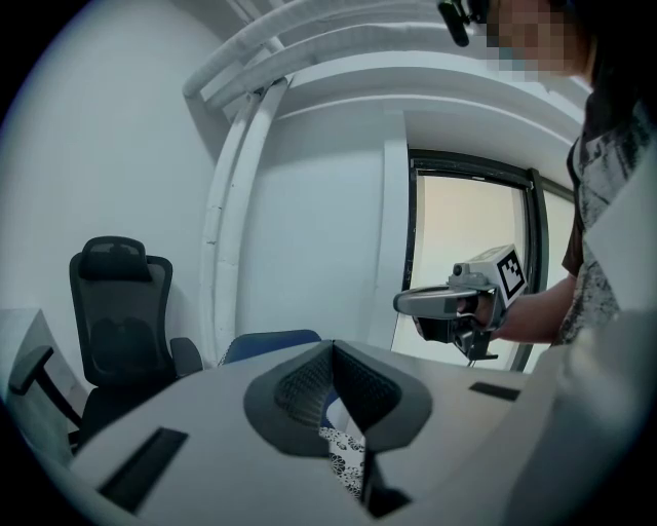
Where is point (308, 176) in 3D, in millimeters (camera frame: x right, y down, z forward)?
(-98, -412, 674)

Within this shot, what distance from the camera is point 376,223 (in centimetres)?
55.8

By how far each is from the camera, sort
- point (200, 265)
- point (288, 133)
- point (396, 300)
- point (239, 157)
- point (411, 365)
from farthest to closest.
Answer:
point (288, 133)
point (200, 265)
point (239, 157)
point (396, 300)
point (411, 365)

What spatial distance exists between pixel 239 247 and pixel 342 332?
53.9cm

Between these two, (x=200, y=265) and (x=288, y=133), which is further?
(x=288, y=133)

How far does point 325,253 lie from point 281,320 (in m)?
0.391

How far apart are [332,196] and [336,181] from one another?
0.241 ft

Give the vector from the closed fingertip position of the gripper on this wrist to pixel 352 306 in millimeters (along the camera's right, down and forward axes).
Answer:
(83, 116, 475)

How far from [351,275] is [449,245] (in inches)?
24.10

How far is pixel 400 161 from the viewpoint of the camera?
1.679 ft

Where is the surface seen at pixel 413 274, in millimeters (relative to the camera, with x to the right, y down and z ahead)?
(465, 65, 795)

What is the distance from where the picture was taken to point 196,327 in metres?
0.809

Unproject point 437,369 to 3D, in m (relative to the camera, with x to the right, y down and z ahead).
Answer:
(0.050, 0.049, 0.054)

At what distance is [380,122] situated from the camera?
1.807 feet

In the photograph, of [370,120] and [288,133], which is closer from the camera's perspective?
[370,120]

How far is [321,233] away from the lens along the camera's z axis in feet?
2.102

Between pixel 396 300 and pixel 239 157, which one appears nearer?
pixel 396 300

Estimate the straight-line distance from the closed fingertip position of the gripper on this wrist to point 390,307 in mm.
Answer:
468

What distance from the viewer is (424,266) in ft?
2.561

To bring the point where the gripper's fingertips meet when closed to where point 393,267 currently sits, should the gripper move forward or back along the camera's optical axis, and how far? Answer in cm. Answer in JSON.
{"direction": "forward", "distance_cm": 40.7}

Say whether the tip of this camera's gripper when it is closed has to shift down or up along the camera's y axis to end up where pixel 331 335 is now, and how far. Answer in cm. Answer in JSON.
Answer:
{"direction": "down", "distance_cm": 25.1}

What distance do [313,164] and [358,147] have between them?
224 mm

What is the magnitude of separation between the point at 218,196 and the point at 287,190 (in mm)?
327

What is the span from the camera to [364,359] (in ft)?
0.253

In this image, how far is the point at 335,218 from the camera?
2.036 feet

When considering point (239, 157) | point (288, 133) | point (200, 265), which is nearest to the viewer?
point (239, 157)

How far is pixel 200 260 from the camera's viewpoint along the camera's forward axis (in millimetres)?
590
